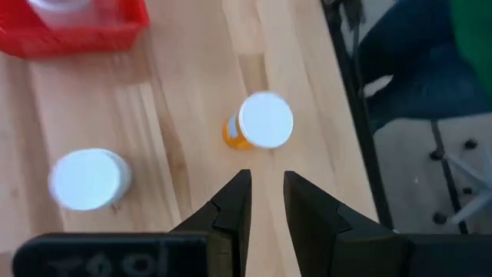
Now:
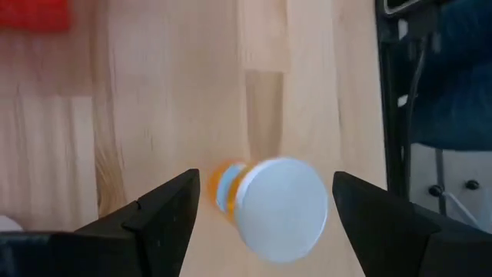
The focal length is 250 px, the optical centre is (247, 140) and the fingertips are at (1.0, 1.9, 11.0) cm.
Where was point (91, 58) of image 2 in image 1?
[145, 61]
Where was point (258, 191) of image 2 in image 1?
[249, 115]
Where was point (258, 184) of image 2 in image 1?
[247, 111]
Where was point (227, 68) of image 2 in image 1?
[226, 55]
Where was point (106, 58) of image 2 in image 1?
[154, 60]
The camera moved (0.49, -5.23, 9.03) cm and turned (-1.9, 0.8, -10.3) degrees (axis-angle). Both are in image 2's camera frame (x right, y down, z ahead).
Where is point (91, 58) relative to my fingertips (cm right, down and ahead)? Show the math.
Match in image 1: (145, 61)
Lens distortion: small
With the camera's turn undone = (145, 61) rotated by (1.9, -0.8, 10.3) degrees = (156, 34)
Shift in x = 156 - 91 = 65 px
Pixels from centre = 156 - 247 = -91 px
Depth = (focal length * move right - pixels from centre * move ahead) / shift = (250 * 0.49 - (-91) * 9.03) / 65 = (122.5 - (-821.73)) / 65 = 944.23 / 65 = 14.5 cm
Right of the camera ~ -9.2 cm
Down from the camera ~ -4.8 cm
Offset = (right, down, depth) - fingertips = (-9.2, -4.8, 14.5) - (1.0, 1.9, 11.0) = (-10.2, -6.7, 3.5) cm
Would closing now pinch that exact spot? no
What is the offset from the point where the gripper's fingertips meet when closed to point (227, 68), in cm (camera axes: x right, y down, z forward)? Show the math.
Match in image 1: (226, 55)
Lens distortion: small
With the camera's turn undone = (226, 55) rotated by (1.9, -0.8, 10.3) degrees = (239, 43)
Shift in y = 43 - 68 = -25 px
Pixels from centre = 43 - 140 = -97 px
Depth = (focal length * move down - pixels from centre * move ahead) / shift = (250 * (-5.23) - (-97) * 9.03) / (-25) = (-1307.5 - (-875.91)) / (-25) = -431.59 / (-25) = 17.3 cm
Right of the camera = (x - centre x) * depth / focal length = (227 - 247) * 17.3 / 250 = -1.4 cm
Down from the camera = (y - centre y) * depth / focal length = (68 - 140) * 17.3 / 250 = -5.0 cm
Offset = (right, down, depth) - fingertips = (-1.4, -5.0, 17.3) - (1.0, 1.9, 11.0) = (-2.4, -6.9, 6.3) cm
Would closing now pinch that exact spot? no
